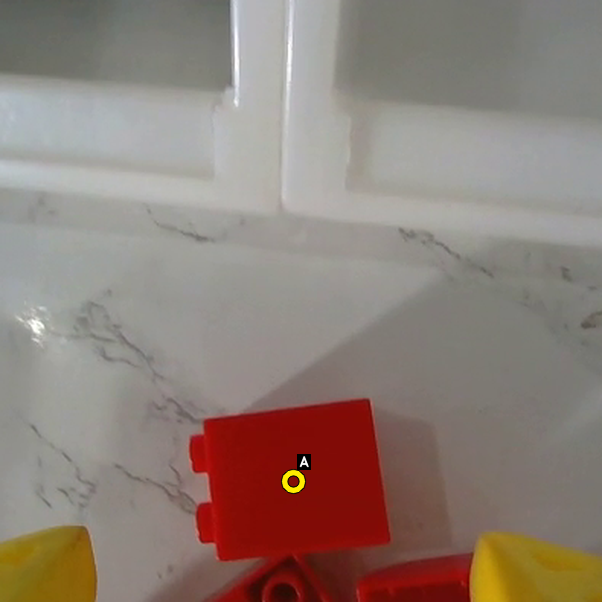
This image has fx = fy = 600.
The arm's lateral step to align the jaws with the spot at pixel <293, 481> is 0.002m to the right.
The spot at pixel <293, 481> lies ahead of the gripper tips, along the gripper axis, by 0.037m.
